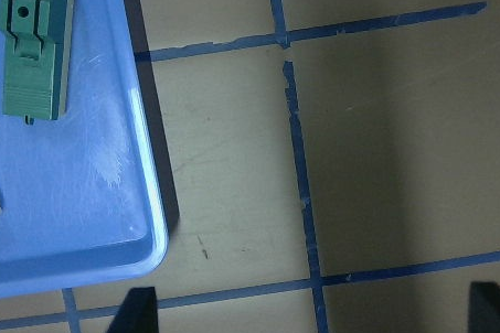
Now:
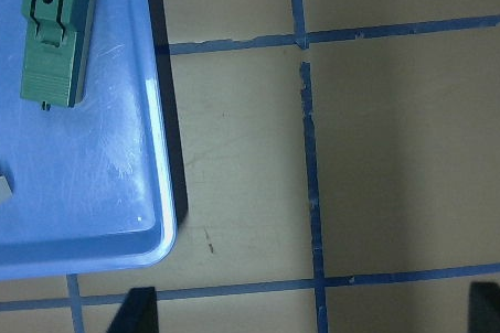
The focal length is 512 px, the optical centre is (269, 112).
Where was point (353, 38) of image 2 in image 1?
[335, 33]
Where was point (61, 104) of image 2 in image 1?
[44, 117]
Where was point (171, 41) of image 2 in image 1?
[152, 47]
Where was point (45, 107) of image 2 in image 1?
[29, 121]
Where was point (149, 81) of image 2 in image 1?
[132, 89]
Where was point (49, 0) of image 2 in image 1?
[25, 13]
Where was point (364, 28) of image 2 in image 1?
[346, 23]
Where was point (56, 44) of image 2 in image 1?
[35, 57]
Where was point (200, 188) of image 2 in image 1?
[190, 193]
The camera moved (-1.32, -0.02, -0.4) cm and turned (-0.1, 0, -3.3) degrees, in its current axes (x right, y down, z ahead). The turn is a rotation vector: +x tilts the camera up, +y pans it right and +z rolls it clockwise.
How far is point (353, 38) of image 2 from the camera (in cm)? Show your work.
Match in image 1: (335, 33)
Lens distortion: small
With the camera's turn undone = (335, 33) rotated by (0.1, 0, 3.3) degrees = (339, 36)
Disparity in x = 339 - 353 = -14 px
Pixels from centre = 339 - 269 = 70 px
Depth = (focal length × move right - pixels from centre × move ahead) / disparity = (512 × (-1.32) - 70 × (-0.4)) / (-14) = (-675.84 - (-28)) / (-14) = -647.84 / (-14) = 46.3 cm
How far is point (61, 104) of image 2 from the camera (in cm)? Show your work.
Match in image 1: (44, 117)
Lens distortion: small
With the camera's turn undone = (44, 117) rotated by (0.1, 0, 3.3) degrees = (44, 103)
Disparity in x = 44 - 61 = -17 px
Pixels from centre = 44 - 269 = -225 px
Depth = (focal length × move right - pixels from centre × move ahead) / disparity = (512 × (-1.32) - (-225) × (-0.4)) / (-17) = (-675.84 - 90) / (-17) = -765.84 / (-17) = 45.0 cm
